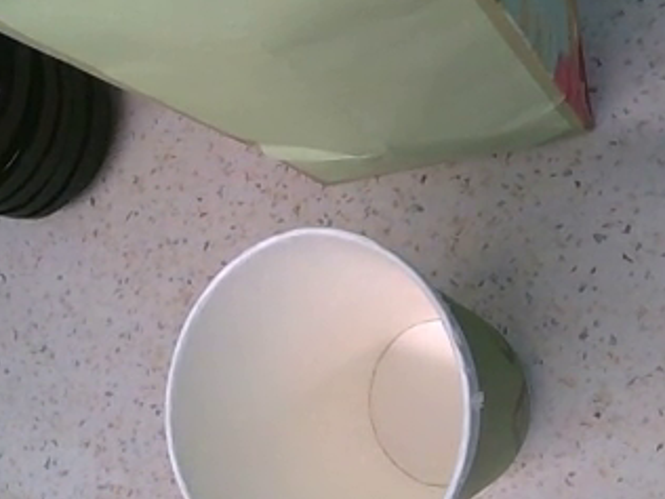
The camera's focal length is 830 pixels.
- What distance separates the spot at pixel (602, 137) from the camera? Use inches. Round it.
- 11 in.
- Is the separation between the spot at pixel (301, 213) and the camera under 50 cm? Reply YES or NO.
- YES
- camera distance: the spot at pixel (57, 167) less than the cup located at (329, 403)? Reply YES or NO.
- NO
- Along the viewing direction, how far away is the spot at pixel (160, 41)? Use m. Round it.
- Somewhere near 0.20 m.
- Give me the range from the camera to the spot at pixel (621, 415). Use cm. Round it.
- The camera is 27 cm from the spot at pixel (621, 415).
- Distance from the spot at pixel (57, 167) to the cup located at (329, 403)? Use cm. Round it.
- That's roughly 16 cm.
